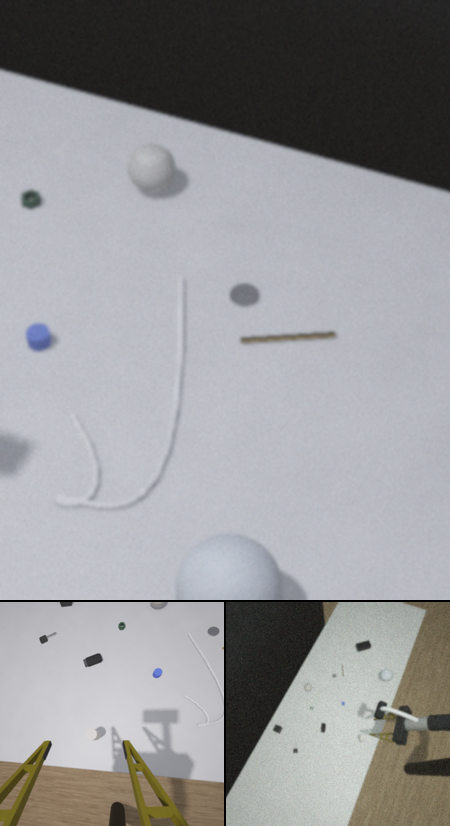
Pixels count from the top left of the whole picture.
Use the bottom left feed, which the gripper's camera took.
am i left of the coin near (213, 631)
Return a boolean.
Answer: True
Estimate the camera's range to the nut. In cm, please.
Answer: Roughly 32.4 centimetres.
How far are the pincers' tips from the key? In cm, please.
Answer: Roughly 38.1 centimetres.
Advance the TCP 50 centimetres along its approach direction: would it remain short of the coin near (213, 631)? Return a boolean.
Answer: False
